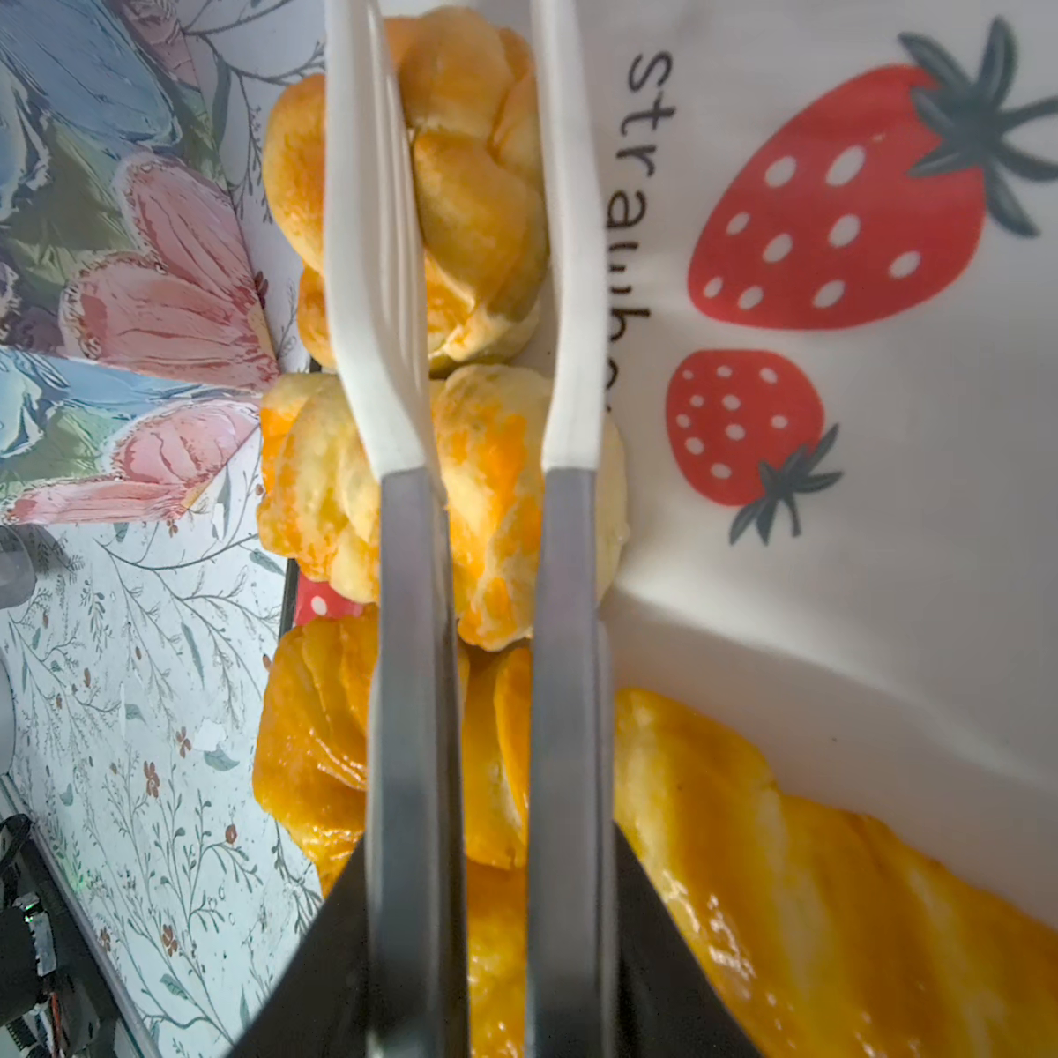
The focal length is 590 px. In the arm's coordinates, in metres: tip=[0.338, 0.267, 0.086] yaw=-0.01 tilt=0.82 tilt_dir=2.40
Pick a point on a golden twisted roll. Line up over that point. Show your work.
Golden twisted roll: at (462, 63)
Spot straight below the gripper: (655, 741)
Gap right in the image ≈ -0.021 m
Gap up in the image ≈ 0.145 m
Image right, in the arm's axes = (cos(yaw), sin(yaw)) = (cos(-0.01), sin(-0.01)) = (1.000, -0.010)
Image up, in the arm's axes = (-sin(yaw), cos(yaw)) = (0.010, 1.000)
Move = gap right × image right + gap up × image up = -0.021 × (1.000, -0.010) + 0.145 × (0.010, 1.000) = (-0.020, 0.145) m
New position = tip + move = (0.338, 0.267) + (-0.020, 0.145) = (0.318, 0.412) m
Length of the move = √((-0.020)² + 0.145²) = 0.146 m
Lined up before the move (within 0.02 m)? 0.146 ≥ 0.02, so no
